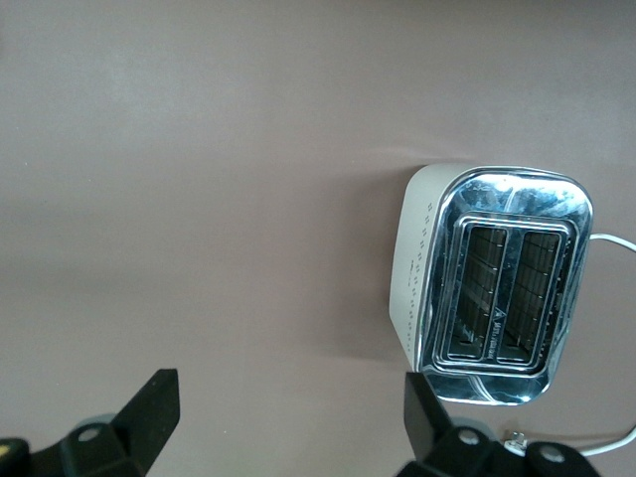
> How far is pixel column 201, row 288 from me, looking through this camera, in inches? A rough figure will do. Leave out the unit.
22
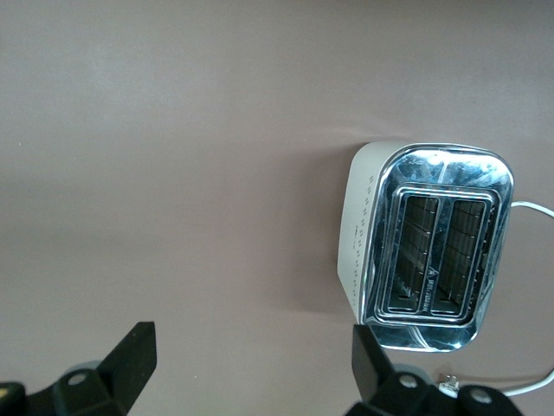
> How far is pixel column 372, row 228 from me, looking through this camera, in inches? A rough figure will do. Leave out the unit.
15
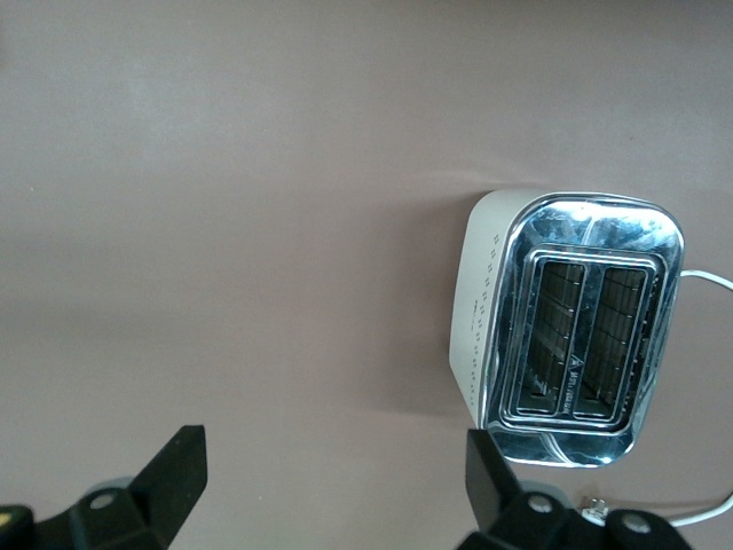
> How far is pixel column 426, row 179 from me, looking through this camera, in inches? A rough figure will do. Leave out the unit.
21
